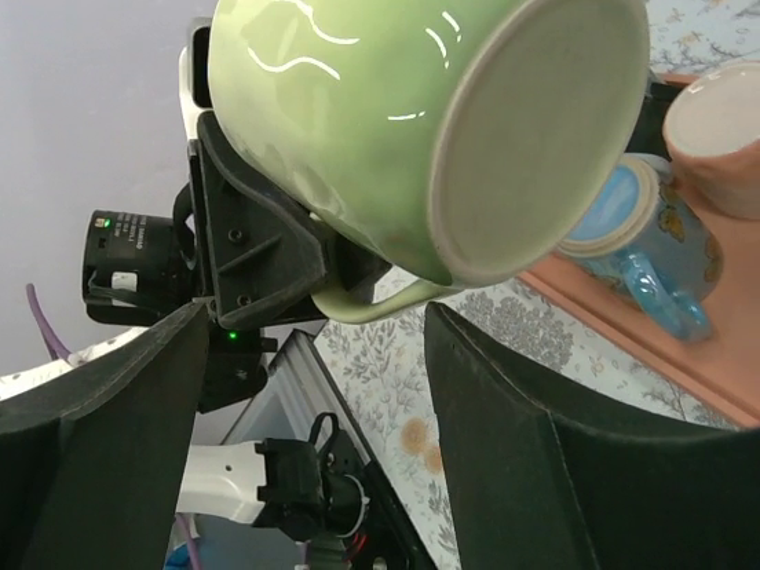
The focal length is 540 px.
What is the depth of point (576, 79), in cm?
11.2
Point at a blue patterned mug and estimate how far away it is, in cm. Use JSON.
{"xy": [639, 240], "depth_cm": 35.6}
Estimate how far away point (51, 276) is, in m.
0.706
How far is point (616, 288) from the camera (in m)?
0.405
